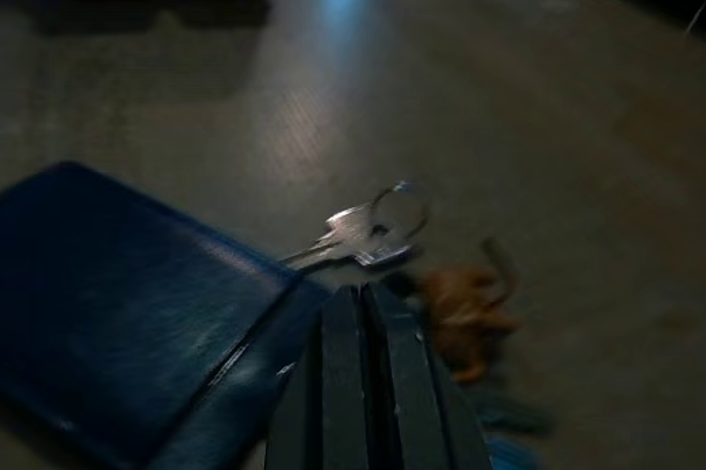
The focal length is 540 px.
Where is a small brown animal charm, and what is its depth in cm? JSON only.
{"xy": [469, 324], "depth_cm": 15.0}
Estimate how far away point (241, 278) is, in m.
0.155
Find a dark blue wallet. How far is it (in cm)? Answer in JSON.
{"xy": [144, 332], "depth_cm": 13.7}
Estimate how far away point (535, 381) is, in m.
0.153
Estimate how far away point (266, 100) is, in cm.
24.4
